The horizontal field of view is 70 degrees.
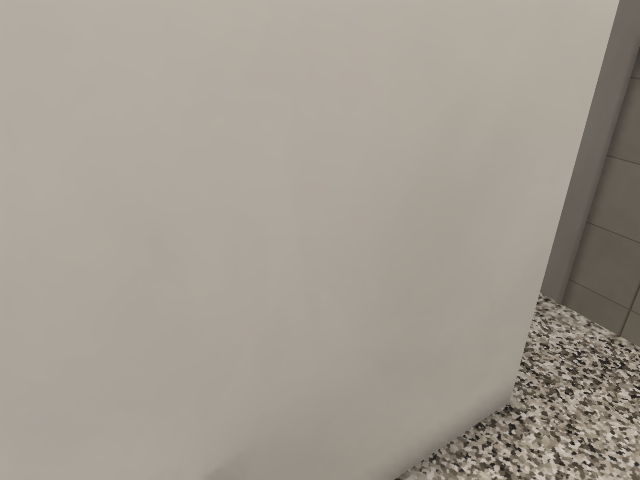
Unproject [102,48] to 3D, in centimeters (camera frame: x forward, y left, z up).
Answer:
(15.5, 7.4, 6.5)

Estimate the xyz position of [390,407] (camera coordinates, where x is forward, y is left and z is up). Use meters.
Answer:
(0.358, -0.055, -0.130)

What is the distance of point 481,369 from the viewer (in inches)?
16.47

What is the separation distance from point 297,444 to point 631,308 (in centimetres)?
170.7

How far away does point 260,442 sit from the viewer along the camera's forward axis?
0.288m

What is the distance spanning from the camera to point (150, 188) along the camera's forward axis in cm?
18.4

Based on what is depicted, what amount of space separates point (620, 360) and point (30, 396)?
59.1 cm

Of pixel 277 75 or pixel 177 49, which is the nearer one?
pixel 177 49

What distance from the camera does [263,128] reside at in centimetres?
20.0

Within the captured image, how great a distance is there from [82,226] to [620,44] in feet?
5.184

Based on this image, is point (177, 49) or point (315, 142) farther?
point (315, 142)

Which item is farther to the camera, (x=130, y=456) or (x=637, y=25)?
(x=637, y=25)

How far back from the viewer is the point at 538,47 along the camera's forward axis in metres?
0.278

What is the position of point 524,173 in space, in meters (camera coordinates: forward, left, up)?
(0.325, -0.145, 0.047)

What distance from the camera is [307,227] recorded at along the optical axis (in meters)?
0.237

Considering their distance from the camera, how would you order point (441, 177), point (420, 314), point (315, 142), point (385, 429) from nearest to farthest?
point (315, 142), point (441, 177), point (420, 314), point (385, 429)

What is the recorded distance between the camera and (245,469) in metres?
0.291

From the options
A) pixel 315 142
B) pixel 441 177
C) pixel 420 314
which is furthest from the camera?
pixel 420 314

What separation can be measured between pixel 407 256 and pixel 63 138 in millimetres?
201

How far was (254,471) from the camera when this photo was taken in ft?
0.975

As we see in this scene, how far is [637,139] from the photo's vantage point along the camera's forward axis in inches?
56.90

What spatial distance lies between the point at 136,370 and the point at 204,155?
10.7 cm

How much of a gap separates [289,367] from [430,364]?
0.141 m
